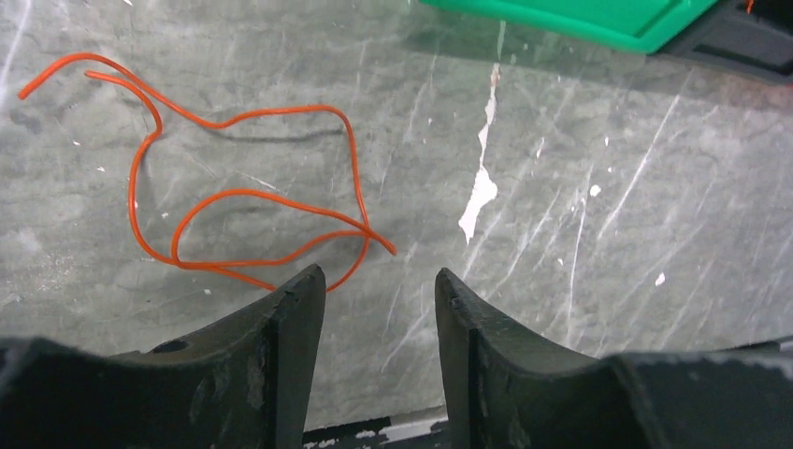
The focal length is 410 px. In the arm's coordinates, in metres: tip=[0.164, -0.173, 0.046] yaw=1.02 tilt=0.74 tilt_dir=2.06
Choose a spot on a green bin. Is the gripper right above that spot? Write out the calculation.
Green bin: at (631, 25)
Going straight down, the gripper lands at: (344, 243)
Error right in the picture ≈ 0.115 m
Error up in the picture ≈ 0.095 m
Picture right, in the arm's axes = (cos(yaw), sin(yaw)) = (cos(1.02), sin(1.02)) = (0.523, 0.852)
Picture up, in the arm's axes = (-sin(yaw), cos(yaw)) = (-0.852, 0.523)
Move = error right * picture right + error up * picture up = 0.115 * (0.523, 0.852) + 0.095 * (-0.852, 0.523) = (-0.021, 0.148) m
Target = tip + move = (0.164, -0.173) + (-0.021, 0.148) = (0.143, -0.025) m
Distance to move = sqrt((-0.021)^2 + 0.148^2) = 0.149 m
Lined up (within 0.02 m)? 0.149 >= 0.02, so no
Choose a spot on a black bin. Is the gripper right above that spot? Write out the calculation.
Black bin: at (739, 41)
Going straight down, the gripper lands at: (344, 243)
Error right in the picture ≈ 0.185 m
Error up in the picture ≈ 0.095 m
Picture right, in the arm's axes = (cos(yaw), sin(yaw)) = (cos(1.02), sin(1.02)) = (0.523, 0.852)
Picture up, in the arm's axes = (-sin(yaw), cos(yaw)) = (-0.852, 0.523)
Move = error right * picture right + error up * picture up = 0.185 * (0.523, 0.852) + 0.095 * (-0.852, 0.523) = (0.016, 0.207) m
Target = tip + move = (0.164, -0.173) + (0.016, 0.207) = (0.180, 0.034) m
Distance to move = sqrt(0.016^2 + 0.207^2) = 0.208 m
Lined up (within 0.02 m)? 0.208 >= 0.02, so no
